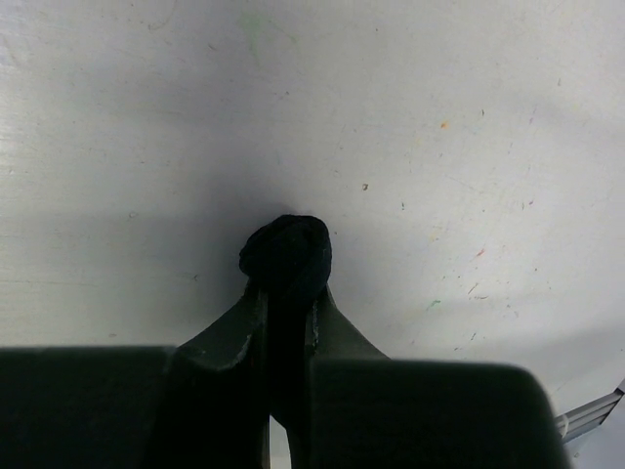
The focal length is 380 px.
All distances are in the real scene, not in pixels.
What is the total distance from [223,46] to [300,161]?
0.151 feet

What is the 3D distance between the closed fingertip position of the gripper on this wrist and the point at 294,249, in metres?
0.020

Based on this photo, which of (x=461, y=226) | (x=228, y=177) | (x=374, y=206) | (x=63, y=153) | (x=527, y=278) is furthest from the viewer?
(x=527, y=278)

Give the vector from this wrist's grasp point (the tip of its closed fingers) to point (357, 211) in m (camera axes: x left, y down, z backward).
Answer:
(-0.026, -0.029, -0.014)

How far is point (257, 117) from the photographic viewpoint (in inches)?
4.88

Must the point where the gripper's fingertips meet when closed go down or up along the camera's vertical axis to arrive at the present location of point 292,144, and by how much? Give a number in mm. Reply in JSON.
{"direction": "up", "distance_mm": 50}

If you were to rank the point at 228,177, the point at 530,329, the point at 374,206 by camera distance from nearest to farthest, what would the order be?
the point at 228,177, the point at 374,206, the point at 530,329

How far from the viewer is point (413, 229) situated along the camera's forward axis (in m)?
0.186

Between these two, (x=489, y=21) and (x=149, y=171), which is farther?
(x=489, y=21)

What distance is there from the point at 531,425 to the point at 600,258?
13.89 inches

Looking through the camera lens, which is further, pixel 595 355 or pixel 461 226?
pixel 595 355

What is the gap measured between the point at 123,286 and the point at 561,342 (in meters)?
0.390

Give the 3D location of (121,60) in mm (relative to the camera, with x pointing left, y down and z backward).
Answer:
(50, -47, -100)

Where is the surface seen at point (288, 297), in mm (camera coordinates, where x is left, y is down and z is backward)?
(7, 19, -120)

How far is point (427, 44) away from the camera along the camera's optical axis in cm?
13.9

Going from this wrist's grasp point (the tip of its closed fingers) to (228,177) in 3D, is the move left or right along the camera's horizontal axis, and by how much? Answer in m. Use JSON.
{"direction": "left", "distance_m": 0.022}

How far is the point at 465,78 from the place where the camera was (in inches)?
6.11

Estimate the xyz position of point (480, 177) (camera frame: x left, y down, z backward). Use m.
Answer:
(-0.085, -0.030, -0.190)

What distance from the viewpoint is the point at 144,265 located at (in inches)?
5.15

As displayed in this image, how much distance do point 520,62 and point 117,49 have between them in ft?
0.518

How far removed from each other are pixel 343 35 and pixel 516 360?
0.316 m

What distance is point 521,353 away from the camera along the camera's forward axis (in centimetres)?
32.7

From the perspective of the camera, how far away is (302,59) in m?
0.121

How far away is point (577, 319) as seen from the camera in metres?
0.351

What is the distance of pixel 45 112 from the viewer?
0.320 feet

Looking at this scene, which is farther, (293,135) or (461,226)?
(461,226)
